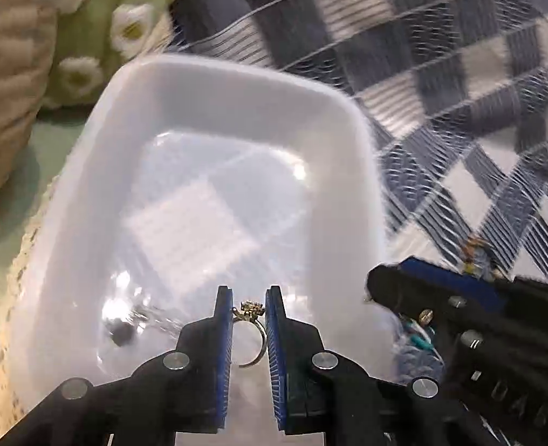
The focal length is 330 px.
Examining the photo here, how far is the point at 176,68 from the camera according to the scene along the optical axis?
248 mm

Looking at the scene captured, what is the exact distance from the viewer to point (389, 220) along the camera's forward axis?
31.1cm

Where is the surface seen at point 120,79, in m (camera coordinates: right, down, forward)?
(-0.118, -0.111, 0.221)

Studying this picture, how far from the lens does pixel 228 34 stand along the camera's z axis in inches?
11.98

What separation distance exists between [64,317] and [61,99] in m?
0.205

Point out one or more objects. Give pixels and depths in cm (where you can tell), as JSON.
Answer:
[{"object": "white plastic tray", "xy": [238, 93], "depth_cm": 27.0}, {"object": "gold ring", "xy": [252, 331]}]

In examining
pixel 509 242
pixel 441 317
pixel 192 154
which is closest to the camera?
pixel 441 317

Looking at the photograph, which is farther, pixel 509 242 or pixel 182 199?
pixel 509 242

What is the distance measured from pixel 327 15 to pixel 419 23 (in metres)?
0.111

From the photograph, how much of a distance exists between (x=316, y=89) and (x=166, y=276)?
19.6 centimetres

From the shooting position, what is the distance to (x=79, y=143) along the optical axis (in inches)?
7.32

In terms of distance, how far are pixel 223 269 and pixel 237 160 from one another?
104mm

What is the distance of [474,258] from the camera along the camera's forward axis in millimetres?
320

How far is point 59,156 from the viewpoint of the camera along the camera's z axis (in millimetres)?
256

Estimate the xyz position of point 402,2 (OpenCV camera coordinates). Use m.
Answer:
(0.148, -0.237, 0.287)

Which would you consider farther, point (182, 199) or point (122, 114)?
point (182, 199)

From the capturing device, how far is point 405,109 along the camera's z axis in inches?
15.11

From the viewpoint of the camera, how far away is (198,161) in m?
0.285
